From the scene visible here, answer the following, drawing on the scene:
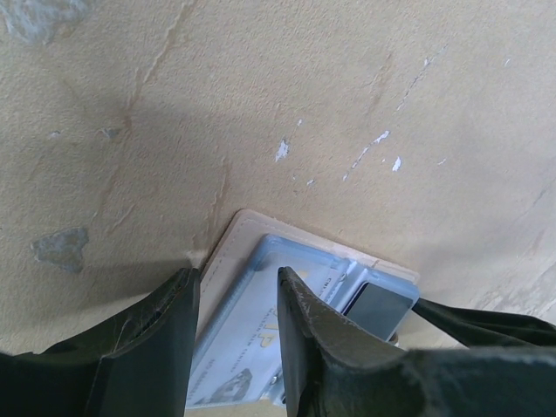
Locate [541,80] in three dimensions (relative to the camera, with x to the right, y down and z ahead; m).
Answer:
(0.153, -0.074, 0.226)

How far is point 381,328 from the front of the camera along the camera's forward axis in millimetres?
226

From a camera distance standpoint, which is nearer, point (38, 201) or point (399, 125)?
point (38, 201)

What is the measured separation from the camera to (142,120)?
0.369 feet

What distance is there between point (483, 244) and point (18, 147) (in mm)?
299

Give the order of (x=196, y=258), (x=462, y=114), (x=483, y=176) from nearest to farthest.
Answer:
(x=196, y=258) → (x=462, y=114) → (x=483, y=176)

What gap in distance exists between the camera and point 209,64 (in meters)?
0.12

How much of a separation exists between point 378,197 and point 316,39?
89 mm

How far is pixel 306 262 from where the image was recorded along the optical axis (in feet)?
0.59

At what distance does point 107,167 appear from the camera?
0.11 metres

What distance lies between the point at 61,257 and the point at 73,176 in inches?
1.12

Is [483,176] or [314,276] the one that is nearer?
[314,276]

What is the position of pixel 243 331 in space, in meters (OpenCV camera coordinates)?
(-0.017, 0.060, 0.179)

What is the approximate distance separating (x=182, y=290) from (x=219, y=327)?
0.07 m

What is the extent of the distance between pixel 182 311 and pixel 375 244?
131mm

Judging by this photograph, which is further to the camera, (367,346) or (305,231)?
(305,231)

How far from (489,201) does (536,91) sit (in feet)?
0.24

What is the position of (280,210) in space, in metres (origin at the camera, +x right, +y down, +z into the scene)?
(0.001, 0.001, 0.160)

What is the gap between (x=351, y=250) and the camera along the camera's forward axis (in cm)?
19.9

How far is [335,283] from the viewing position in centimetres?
19.8

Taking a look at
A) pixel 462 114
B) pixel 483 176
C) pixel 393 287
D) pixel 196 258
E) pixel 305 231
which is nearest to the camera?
pixel 196 258

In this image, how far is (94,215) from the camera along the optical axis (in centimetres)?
11.7

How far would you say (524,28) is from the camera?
194mm
